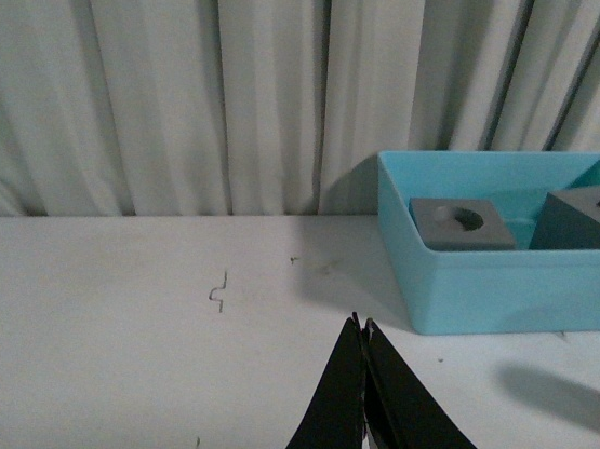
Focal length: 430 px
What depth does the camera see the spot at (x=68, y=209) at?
62 cm

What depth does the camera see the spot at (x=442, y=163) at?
57 cm

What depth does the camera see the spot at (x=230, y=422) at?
34 cm

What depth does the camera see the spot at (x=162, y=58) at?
50 cm

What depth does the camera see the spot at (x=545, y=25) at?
49 cm

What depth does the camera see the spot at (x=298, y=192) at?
61 cm

